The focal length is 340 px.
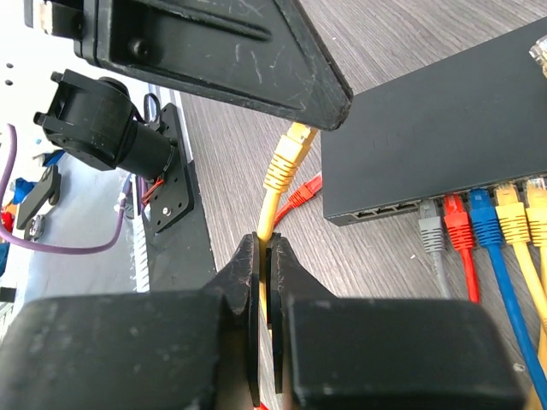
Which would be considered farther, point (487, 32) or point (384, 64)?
point (384, 64)

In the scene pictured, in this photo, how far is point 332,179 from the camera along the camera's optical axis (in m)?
0.256

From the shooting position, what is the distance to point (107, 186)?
1.802 ft

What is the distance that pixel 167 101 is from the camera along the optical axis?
517 millimetres

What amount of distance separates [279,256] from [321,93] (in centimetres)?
5.6

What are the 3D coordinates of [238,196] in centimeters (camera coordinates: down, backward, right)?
(-0.8, -35.0, -3.8)

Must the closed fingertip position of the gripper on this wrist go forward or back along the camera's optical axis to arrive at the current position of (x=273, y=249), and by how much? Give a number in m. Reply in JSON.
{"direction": "back", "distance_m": 0.023}

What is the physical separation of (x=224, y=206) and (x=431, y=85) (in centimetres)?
22.3

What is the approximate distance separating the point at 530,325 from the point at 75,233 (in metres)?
0.616

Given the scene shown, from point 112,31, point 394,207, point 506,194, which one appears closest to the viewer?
point 112,31

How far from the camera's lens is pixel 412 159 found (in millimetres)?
223

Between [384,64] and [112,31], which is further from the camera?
[384,64]

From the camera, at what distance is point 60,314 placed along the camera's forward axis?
33 mm

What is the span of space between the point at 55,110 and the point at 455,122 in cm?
35.2

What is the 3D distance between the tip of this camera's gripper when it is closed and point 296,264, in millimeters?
44

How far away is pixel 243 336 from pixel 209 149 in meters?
0.355

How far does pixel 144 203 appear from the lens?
449 millimetres

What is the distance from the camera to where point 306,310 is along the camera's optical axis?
4.0cm

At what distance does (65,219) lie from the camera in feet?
2.025

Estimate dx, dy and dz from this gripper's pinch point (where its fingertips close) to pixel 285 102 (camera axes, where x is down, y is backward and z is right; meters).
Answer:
(-0.053, 0.035, 0.007)

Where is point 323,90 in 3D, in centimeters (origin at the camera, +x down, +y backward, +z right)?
(-3.8, -11.1, 1.6)

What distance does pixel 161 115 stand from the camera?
0.493 m

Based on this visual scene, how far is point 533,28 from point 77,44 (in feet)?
0.815

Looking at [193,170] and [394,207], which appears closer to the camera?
[394,207]

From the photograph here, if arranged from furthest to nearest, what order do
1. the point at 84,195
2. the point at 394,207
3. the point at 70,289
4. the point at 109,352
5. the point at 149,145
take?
the point at 84,195 → the point at 70,289 → the point at 149,145 → the point at 394,207 → the point at 109,352

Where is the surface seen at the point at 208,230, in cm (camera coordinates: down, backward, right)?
(2.8, -36.3, -7.2)

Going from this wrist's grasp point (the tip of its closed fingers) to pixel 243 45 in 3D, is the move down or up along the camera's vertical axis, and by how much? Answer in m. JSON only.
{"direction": "up", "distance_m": 0.071}
